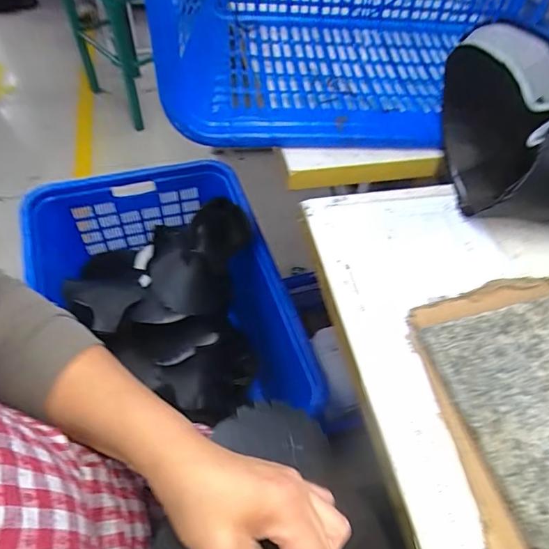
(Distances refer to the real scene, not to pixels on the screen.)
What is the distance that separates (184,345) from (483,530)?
70.1 cm

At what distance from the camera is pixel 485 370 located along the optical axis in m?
0.440

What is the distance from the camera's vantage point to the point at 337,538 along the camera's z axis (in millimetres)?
281

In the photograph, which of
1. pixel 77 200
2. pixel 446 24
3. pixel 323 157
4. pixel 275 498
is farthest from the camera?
pixel 77 200

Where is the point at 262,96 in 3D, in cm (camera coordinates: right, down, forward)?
(-1.9, -28.7, 72.2)

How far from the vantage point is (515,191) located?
0.521m

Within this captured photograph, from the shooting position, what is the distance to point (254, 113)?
68.1cm

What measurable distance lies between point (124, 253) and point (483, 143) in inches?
39.20

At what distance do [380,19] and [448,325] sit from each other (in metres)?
0.743

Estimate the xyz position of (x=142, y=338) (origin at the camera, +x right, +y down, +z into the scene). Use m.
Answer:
(-0.285, 0.139, 0.944)

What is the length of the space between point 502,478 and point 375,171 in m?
0.471

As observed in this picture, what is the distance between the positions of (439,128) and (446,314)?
333 millimetres

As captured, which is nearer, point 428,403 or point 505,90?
point 428,403

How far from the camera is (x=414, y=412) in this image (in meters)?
0.439

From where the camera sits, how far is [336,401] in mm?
1025

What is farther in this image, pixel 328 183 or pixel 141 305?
pixel 141 305

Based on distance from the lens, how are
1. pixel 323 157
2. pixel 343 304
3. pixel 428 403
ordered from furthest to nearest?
1. pixel 323 157
2. pixel 343 304
3. pixel 428 403

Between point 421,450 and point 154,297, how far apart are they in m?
0.726

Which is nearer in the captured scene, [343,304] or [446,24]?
[343,304]

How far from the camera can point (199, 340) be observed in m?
0.957

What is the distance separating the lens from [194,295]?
104.7 centimetres

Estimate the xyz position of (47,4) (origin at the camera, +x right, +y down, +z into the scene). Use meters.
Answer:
(-1.063, -1.259, 2.144)

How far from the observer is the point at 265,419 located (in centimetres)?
38.9
